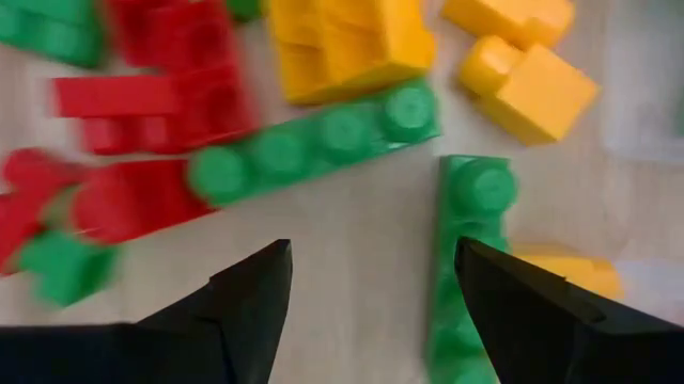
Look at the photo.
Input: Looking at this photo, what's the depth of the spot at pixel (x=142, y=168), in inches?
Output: 6.1in
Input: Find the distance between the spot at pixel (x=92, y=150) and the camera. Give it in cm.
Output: 17.4cm
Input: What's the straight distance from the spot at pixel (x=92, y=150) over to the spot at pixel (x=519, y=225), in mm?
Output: 231mm
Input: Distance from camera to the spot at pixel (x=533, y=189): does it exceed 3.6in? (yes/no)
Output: Yes
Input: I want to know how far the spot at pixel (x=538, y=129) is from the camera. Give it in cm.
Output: 16.2cm
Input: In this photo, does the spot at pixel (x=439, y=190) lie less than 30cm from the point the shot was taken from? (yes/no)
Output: Yes
